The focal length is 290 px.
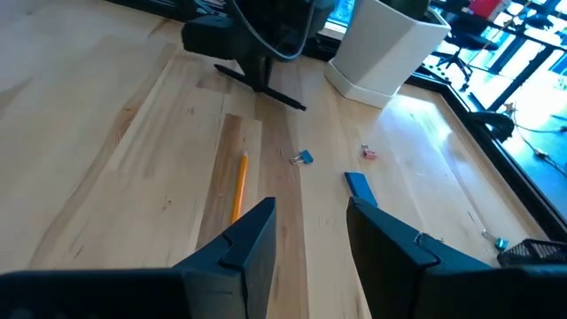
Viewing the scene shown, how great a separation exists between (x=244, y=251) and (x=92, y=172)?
0.746ft

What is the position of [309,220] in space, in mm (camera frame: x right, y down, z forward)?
(19, 55, 265)

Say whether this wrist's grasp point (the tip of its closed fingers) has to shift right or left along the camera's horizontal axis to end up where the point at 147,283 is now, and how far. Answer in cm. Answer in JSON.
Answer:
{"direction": "left", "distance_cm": 2.8}

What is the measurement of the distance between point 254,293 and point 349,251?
203mm

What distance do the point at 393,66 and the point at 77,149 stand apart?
38.7 cm

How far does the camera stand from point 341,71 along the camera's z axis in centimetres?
45.1

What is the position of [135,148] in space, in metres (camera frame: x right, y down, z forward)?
(-0.142, -0.011, 0.264)

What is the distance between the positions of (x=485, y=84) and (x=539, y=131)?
30.95 inches

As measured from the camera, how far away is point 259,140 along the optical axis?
1.059ft

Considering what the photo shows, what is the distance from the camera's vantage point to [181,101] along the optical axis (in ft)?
1.08

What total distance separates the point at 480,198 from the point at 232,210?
12.53 inches

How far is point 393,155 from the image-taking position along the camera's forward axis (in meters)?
0.38

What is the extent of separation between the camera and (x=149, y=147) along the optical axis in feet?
0.89

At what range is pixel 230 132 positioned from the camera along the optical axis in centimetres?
31.8

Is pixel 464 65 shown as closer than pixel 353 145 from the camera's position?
No

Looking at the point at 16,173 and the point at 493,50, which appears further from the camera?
the point at 493,50

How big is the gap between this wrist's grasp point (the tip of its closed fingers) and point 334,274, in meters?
0.15

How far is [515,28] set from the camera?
213.8 cm

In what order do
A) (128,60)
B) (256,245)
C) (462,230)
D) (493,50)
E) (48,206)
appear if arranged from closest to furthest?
(256,245) → (48,206) → (462,230) → (128,60) → (493,50)

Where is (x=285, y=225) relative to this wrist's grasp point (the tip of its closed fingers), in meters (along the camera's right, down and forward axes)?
(-0.014, 0.039, 0.144)

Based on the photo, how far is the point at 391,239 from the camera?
0.07 meters

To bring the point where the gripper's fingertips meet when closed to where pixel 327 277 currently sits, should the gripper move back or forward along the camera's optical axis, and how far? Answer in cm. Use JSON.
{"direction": "forward", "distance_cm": 12.1}

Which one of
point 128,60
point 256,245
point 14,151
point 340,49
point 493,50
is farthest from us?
point 493,50

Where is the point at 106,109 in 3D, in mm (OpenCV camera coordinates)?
(-183, -51, 287)

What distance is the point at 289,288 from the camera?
21.6 centimetres

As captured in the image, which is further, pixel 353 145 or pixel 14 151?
pixel 353 145

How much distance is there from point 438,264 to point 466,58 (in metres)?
4.01
